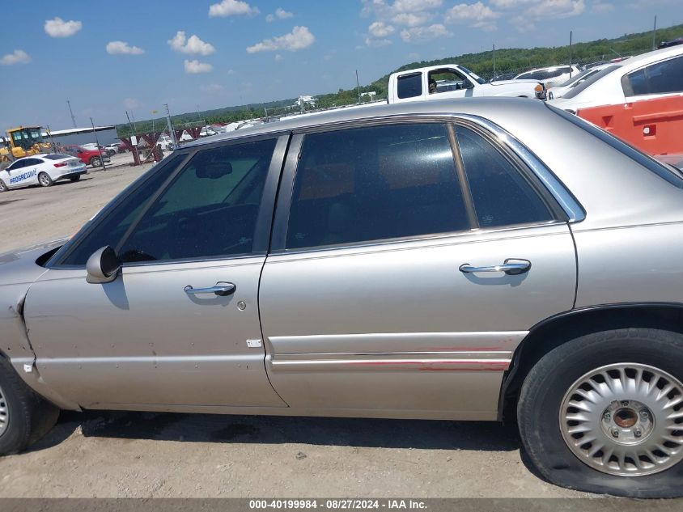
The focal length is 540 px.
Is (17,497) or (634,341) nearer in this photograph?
(634,341)

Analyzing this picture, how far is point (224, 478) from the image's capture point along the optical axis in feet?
9.31

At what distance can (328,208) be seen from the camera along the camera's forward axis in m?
2.61

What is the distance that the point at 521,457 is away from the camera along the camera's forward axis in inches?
108

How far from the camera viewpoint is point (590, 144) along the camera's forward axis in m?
2.35

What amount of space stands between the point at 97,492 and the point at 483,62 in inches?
1812

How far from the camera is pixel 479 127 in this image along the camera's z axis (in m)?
2.43

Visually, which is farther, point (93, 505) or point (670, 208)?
point (93, 505)

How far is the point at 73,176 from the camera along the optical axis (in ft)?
81.4

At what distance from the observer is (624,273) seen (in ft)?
6.96

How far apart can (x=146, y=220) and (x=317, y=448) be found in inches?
61.7

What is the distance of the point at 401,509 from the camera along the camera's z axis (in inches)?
97.2

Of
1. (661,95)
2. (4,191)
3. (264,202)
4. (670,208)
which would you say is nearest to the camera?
(670,208)

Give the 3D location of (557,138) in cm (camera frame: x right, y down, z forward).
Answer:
(95, -51, 235)

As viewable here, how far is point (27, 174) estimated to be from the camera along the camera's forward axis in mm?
24558

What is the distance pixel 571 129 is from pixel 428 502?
1832 millimetres

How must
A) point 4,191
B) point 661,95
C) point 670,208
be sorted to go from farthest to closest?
point 4,191 → point 661,95 → point 670,208

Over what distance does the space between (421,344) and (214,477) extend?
1377 millimetres

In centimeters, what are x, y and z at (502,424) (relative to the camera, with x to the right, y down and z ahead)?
(90, 94, 298)

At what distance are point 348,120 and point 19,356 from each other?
7.35 feet

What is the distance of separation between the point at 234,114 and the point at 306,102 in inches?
1289

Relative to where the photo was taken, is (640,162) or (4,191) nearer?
(640,162)

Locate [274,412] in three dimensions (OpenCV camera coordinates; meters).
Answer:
(-0.35, 0.83, 2.82)
